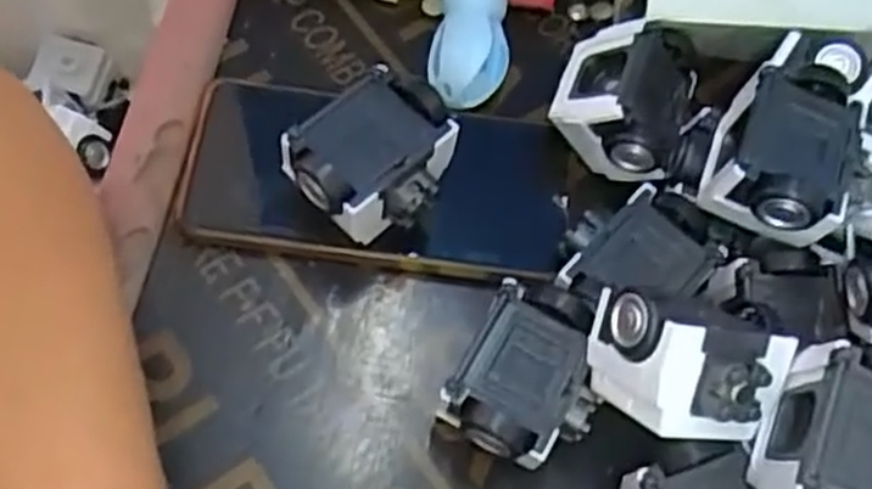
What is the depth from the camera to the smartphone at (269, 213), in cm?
39.2
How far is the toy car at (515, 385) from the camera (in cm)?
34.4
